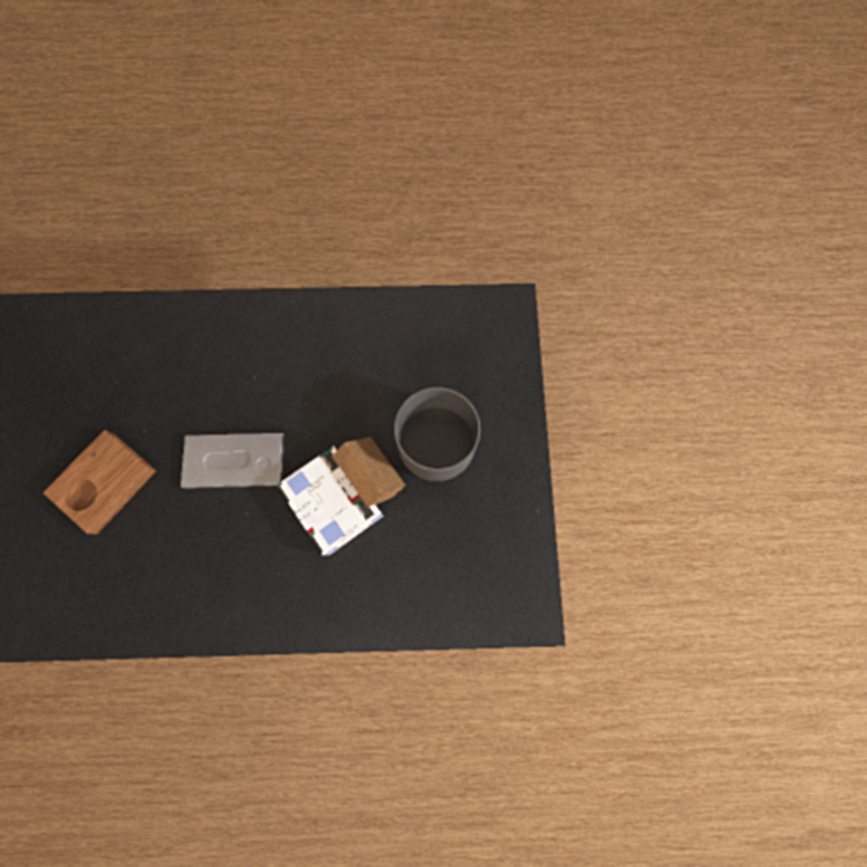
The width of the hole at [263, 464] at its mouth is 26 millimeters.
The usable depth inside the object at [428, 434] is 99 millimeters.
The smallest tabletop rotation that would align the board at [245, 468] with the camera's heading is 87°.
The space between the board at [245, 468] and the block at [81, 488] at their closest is 52 millimeters.
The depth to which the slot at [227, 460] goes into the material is 5 millimeters.
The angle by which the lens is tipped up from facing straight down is 14°.
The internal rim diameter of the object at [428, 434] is 128 millimeters.
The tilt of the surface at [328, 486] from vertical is 90°.
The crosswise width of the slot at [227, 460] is 29 millimeters.
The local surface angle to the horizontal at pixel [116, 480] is 0°.
